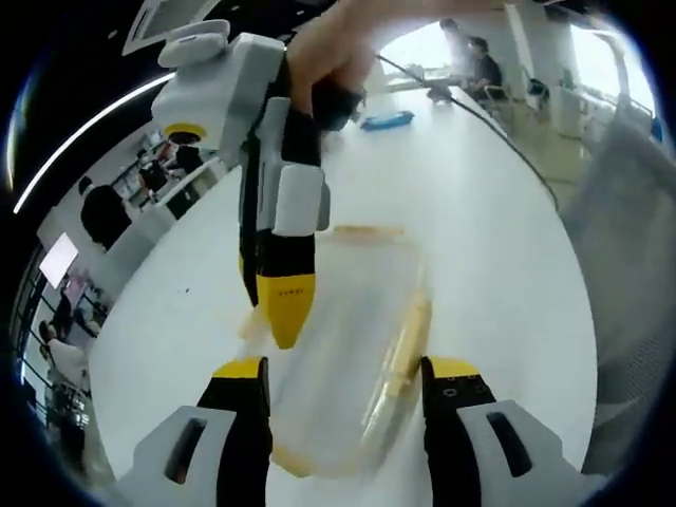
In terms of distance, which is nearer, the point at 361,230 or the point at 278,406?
the point at 278,406

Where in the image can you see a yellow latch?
[405,343]

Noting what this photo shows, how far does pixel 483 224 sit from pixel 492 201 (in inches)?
2.18

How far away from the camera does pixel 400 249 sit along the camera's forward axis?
251mm

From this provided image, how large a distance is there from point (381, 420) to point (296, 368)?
3.69 inches

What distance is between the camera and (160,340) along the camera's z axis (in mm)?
277

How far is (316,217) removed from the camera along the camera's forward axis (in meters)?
0.101

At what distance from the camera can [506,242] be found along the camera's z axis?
0.202m

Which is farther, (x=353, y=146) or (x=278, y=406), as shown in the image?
(x=353, y=146)

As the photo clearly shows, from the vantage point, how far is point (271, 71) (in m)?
0.076

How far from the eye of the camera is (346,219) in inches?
12.90

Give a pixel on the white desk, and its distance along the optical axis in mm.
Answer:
(496, 233), 215 mm

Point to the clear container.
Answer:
(349, 349)

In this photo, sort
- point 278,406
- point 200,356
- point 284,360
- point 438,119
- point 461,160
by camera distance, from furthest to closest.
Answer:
point 438,119
point 461,160
point 200,356
point 284,360
point 278,406

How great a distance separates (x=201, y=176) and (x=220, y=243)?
2.758m

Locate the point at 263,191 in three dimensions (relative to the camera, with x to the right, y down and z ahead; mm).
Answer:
(-38, -30, 98)

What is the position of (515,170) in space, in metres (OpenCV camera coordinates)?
(0.295, -0.146, 0.282)

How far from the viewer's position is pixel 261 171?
0.101m

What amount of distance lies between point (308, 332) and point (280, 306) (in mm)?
117

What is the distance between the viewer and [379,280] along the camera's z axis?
23.1 cm
